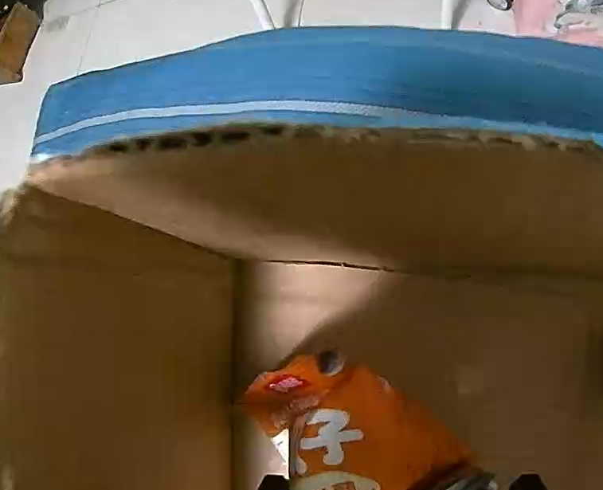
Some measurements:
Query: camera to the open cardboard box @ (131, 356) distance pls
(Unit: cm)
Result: 10.1 centimeters
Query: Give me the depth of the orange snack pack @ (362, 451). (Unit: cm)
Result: 9.9 centimeters
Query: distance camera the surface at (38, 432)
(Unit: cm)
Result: 7.2 centimeters
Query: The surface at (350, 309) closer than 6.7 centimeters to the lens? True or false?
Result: false
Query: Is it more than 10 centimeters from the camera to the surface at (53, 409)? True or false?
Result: false
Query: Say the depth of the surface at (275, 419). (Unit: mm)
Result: 117 millimeters
